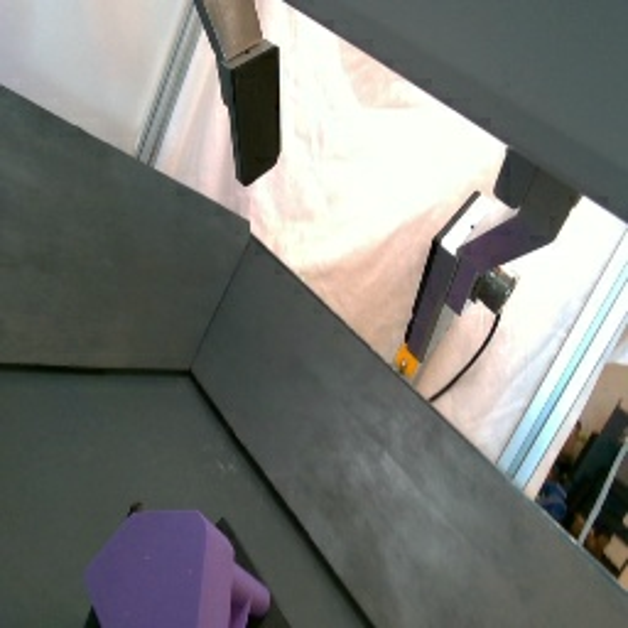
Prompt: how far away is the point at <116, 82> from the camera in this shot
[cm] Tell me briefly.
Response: The camera sees the point at <116, 82> at a depth of 91.3 centimeters.

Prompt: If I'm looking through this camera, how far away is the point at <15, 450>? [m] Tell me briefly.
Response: Seen from the camera, the point at <15, 450> lies at a depth of 0.301 meters.

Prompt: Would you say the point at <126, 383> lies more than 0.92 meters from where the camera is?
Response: nope

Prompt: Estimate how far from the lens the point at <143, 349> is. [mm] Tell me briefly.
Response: The point at <143, 349> appears at a camera distance of 471 millimeters.

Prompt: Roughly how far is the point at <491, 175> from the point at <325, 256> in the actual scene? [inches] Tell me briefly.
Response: The distance of the point at <491, 175> from the point at <325, 256> is about 10.9 inches.

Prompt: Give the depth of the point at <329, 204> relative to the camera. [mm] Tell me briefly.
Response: Along the camera's viewing axis, the point at <329, 204> is 701 millimeters out.

